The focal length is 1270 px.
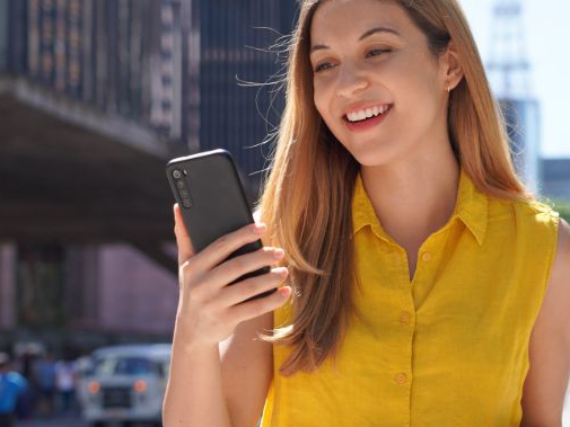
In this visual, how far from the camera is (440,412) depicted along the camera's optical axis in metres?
2.17

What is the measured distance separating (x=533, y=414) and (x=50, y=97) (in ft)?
94.5

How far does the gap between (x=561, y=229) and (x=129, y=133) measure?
33.3 m

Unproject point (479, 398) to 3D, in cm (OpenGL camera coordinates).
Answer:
(34, -32, -218)

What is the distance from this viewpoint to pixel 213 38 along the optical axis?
42.0 metres

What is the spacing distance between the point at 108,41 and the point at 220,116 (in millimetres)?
7983

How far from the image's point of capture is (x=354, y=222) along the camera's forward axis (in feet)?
7.78

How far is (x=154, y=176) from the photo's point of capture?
4064cm

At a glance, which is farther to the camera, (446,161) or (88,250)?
(88,250)

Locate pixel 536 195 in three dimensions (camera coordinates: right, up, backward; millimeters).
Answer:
(504, 36, -2531)

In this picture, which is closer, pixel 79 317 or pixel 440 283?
pixel 440 283

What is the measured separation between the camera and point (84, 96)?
32438 millimetres

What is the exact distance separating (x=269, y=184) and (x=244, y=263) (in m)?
0.48

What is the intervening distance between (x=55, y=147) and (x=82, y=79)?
3.21 m

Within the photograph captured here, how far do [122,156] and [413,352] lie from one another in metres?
35.1

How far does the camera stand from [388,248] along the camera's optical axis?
2325 millimetres

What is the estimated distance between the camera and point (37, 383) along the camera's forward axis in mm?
37379

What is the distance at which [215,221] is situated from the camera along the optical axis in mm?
2079

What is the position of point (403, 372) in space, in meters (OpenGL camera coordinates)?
(0.20, -0.27, -2.17)

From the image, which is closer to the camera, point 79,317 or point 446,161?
point 446,161

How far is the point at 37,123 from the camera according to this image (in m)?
31.4

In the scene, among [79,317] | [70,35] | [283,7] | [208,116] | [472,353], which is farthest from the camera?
[79,317]

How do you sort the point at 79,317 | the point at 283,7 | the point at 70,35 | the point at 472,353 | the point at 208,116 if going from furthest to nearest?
the point at 79,317 → the point at 283,7 → the point at 208,116 → the point at 70,35 → the point at 472,353
